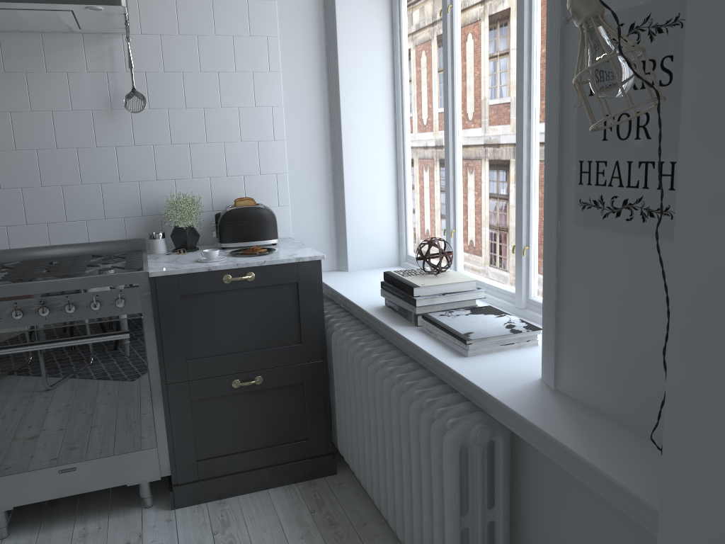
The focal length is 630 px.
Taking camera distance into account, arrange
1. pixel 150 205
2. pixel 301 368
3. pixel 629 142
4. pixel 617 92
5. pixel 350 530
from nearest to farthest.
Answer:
pixel 617 92
pixel 629 142
pixel 350 530
pixel 301 368
pixel 150 205

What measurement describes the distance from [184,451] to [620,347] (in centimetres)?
192

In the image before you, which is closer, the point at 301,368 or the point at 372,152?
the point at 301,368

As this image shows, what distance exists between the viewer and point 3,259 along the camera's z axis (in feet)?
9.32

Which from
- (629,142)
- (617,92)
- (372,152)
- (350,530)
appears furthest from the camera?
(372,152)

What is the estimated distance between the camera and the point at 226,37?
302 cm

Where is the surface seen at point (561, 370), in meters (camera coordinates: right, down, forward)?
(0.52, 0.25, 1.63)

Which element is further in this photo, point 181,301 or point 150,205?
point 150,205

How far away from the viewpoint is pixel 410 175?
10.7 feet

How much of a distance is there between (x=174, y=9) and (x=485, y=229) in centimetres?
176

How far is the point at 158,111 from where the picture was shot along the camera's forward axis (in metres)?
2.97

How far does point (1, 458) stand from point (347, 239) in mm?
1820

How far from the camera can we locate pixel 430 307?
2.30 metres

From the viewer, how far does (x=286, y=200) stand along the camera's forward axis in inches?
128

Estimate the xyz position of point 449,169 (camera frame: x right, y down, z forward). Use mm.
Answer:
(384, -453, 2777)

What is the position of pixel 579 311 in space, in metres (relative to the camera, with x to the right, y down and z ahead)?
(0.53, 0.10, 1.53)

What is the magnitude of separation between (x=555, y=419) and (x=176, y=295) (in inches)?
64.1

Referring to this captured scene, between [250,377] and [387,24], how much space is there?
1.87 metres

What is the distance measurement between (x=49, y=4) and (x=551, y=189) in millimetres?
1914

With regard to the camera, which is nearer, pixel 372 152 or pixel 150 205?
pixel 150 205

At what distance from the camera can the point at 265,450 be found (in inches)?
110

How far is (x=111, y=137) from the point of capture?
292 centimetres

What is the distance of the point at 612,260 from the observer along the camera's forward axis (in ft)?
4.61
